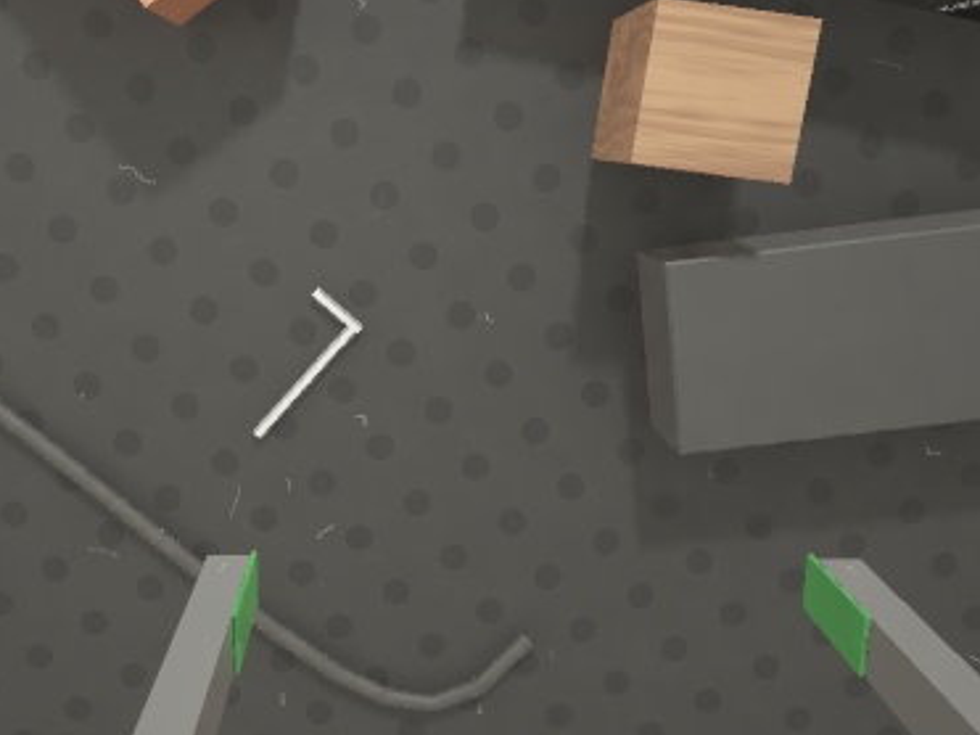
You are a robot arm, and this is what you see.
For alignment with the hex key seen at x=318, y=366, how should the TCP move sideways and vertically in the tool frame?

4.6 cm left, 0.9 cm up

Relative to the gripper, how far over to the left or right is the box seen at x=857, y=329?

9.5 cm right

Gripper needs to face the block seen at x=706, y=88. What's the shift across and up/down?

4.8 cm right, 8.6 cm up

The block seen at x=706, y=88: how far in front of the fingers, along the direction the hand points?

about 6.2 cm

